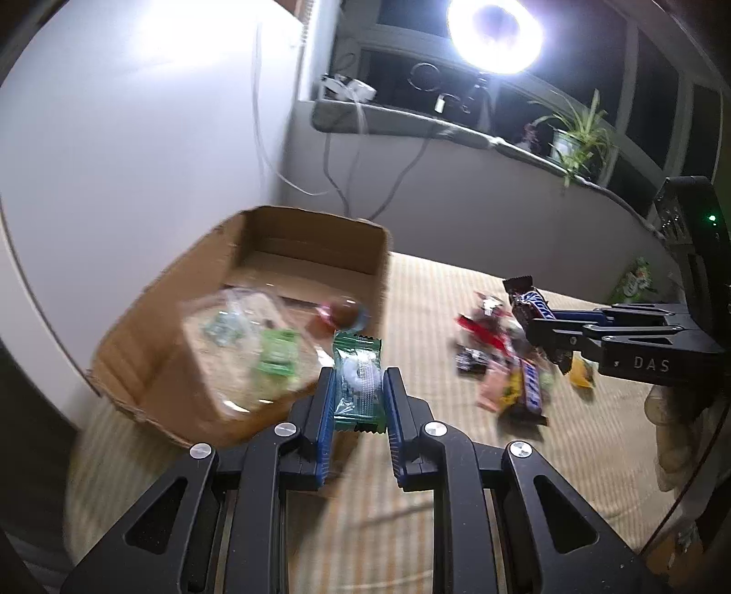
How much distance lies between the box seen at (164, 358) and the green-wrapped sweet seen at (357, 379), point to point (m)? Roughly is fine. Just about 0.18 m.
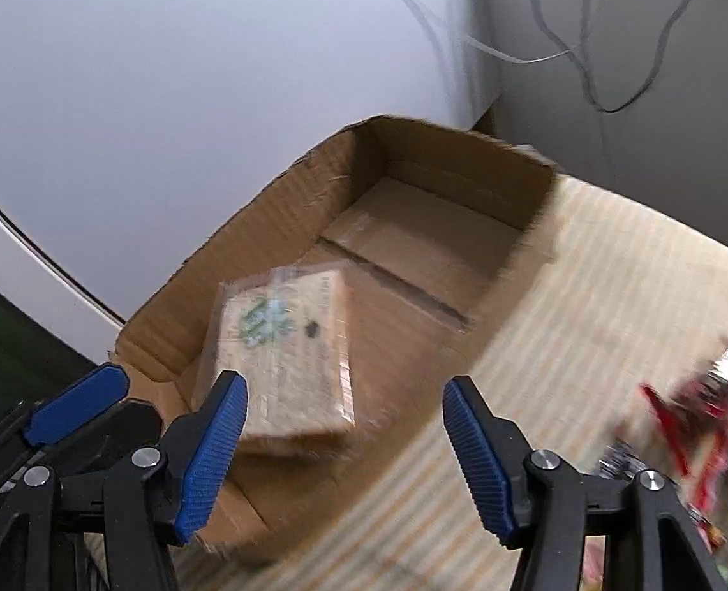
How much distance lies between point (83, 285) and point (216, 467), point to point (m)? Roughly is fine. Just about 0.24 m.
